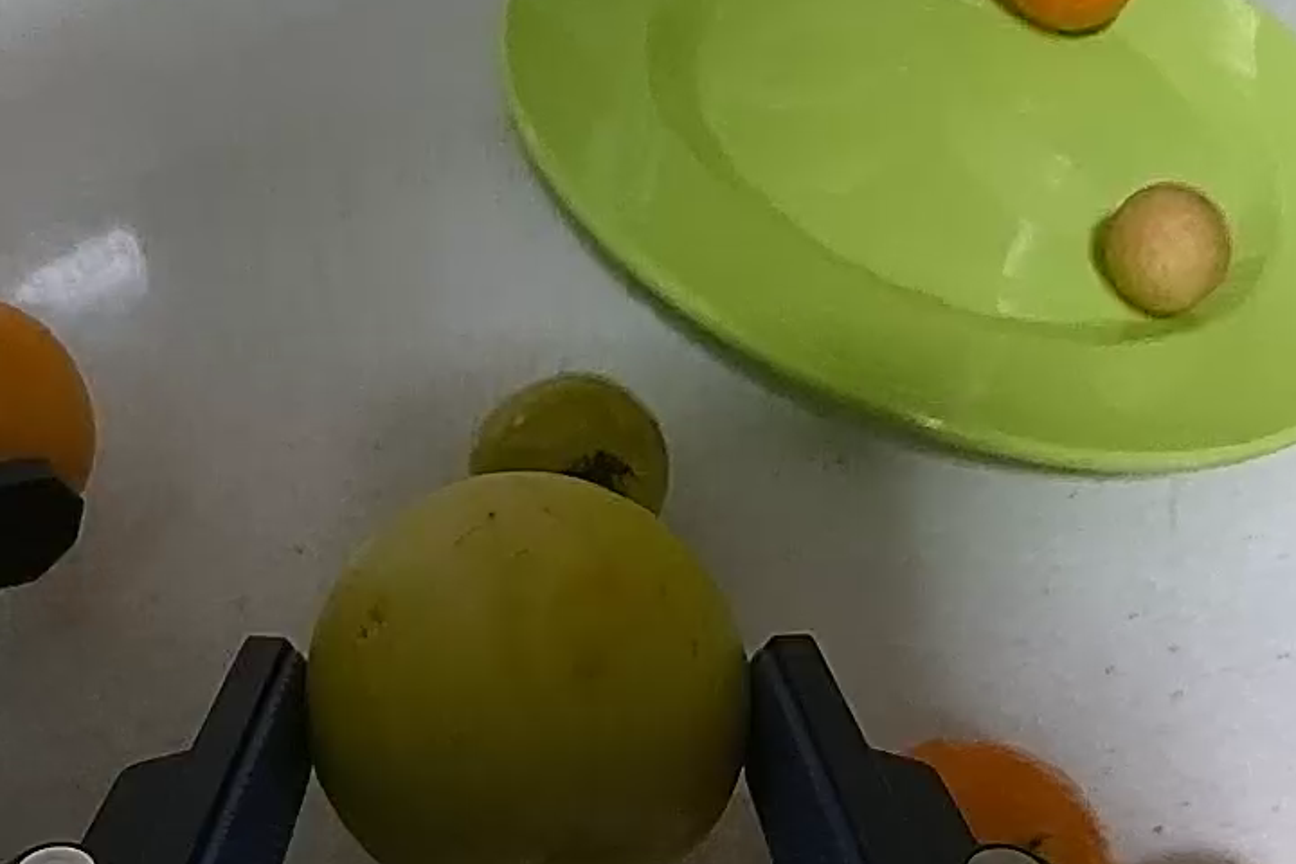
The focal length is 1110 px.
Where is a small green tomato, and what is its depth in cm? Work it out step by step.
Pixel: (571, 434)
Endpoints: (486, 414), (666, 451)
Size in the image = √((666 − 486)² + (451 − 414)²) = 184 px
Physical size ≈ 2.7 cm
Depth = focal length × physical size / size in the image = 1110 × 2.7 / 184 = 16.3 cm
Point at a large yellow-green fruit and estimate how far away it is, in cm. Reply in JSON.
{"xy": [526, 686], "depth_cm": 9.8}
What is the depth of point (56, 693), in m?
0.155
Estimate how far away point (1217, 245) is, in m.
0.184
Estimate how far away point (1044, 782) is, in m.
0.118
